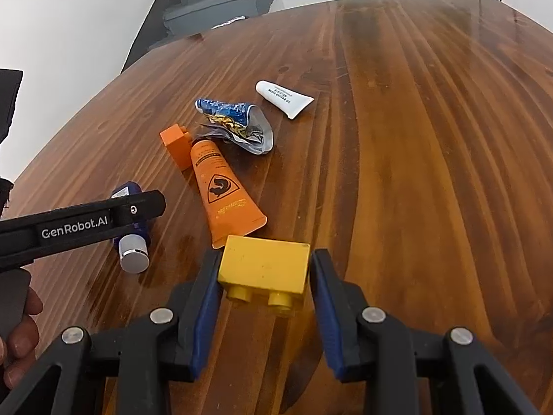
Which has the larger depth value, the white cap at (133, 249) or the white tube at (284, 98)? The white tube.
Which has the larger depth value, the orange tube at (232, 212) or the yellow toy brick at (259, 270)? The orange tube.
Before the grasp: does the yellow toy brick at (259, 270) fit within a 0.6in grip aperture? No.
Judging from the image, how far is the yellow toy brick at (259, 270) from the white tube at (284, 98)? 21.2cm.
